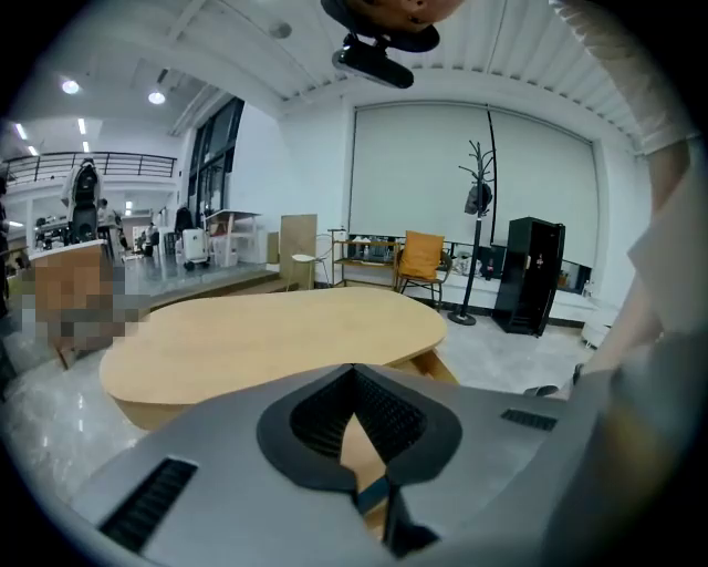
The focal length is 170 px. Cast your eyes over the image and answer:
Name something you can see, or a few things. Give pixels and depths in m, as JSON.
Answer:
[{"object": "tabletop", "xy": [278, 333], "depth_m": 0.383}, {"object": "coat stand", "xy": [478, 200], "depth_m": 1.229}]

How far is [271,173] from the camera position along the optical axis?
85.57 inches

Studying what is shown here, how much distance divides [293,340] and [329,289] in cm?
41.3

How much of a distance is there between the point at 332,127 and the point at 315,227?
4.510ft

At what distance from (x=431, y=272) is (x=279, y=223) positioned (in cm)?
215.4

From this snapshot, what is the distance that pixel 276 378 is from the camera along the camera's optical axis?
248 millimetres

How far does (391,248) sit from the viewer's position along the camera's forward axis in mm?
2065

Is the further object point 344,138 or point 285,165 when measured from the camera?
point 285,165

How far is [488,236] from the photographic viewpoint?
1.574 meters

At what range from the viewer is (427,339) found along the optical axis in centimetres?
38.5

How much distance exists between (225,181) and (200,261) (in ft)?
8.300

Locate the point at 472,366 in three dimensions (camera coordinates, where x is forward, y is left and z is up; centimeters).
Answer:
(88.7, -78.2, -53.6)

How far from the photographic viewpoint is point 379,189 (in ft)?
6.244

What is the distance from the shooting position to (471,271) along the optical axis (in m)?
1.403

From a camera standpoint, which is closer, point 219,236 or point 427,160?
point 427,160

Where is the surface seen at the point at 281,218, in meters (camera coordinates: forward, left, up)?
(2.229, 1.025, 0.941)

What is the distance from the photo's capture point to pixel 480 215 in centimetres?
126.0

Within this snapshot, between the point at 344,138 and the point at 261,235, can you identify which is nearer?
the point at 344,138
